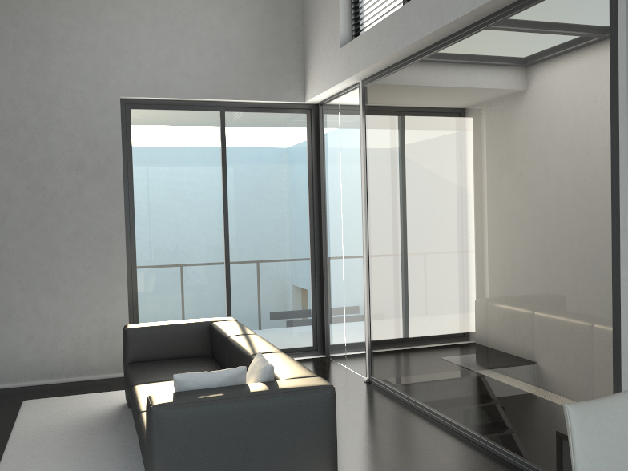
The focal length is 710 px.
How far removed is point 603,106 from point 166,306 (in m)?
4.97

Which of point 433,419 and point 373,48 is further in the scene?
point 373,48

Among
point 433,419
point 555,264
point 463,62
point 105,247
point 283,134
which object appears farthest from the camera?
point 283,134

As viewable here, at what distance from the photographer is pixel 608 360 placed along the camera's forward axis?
3360 millimetres

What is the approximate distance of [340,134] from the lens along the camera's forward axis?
22.7ft

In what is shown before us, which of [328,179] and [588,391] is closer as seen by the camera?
[588,391]

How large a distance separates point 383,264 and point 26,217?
3340mm

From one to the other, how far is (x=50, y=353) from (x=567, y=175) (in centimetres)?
513

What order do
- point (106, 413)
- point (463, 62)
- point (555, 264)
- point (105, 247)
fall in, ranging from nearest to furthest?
point (555, 264) → point (463, 62) → point (106, 413) → point (105, 247)

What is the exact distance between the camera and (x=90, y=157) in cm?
685

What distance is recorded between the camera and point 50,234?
675cm

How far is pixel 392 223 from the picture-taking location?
5.79 m

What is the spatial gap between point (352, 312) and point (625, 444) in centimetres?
480

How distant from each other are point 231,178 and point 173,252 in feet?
3.16

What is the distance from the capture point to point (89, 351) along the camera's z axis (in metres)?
6.88

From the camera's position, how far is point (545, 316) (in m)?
3.83

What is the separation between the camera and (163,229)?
716cm

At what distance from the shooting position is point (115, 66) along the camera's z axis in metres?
6.90

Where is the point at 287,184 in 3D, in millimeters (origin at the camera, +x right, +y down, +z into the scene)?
(-282, -539, 7558)

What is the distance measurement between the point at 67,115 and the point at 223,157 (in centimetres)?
152

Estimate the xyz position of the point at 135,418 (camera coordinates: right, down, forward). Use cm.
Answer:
(-108, 111, 434)

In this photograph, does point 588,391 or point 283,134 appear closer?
point 588,391

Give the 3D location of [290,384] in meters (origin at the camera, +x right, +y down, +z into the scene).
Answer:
(-0.12, 0.75, 3.58)
